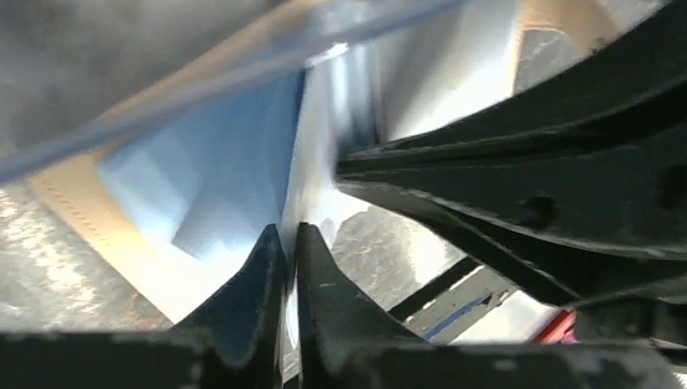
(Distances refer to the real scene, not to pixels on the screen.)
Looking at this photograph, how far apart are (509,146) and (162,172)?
8.7cm

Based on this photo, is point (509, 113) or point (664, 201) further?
point (509, 113)

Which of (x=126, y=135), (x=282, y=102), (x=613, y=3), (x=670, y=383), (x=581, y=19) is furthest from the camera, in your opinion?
(x=613, y=3)

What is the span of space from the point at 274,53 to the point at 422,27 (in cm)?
5.3

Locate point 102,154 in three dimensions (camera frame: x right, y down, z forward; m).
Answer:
(-0.058, -0.010, 0.123)

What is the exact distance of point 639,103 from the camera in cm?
10.1

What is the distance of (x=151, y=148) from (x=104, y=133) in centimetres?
1.4

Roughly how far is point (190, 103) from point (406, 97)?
79 mm

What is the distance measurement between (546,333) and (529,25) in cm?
61.2

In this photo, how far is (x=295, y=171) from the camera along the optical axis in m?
0.16

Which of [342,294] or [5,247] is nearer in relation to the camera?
[342,294]

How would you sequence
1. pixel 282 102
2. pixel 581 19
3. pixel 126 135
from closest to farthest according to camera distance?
pixel 126 135, pixel 282 102, pixel 581 19

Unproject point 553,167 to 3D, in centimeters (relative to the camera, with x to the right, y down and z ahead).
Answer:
(4.4, -0.6, 11.7)

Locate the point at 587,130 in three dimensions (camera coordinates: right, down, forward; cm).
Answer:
(4.9, -1.3, 11.3)

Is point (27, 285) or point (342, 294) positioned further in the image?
point (27, 285)

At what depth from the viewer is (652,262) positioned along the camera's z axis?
0.11m

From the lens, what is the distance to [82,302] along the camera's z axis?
15.5 centimetres

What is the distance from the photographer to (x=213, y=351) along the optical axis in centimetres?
3.7

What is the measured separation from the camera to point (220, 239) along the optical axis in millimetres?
169

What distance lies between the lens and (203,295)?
0.605ft

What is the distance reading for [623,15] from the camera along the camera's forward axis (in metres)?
0.26

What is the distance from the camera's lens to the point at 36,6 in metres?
0.09

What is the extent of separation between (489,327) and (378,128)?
0.41 meters
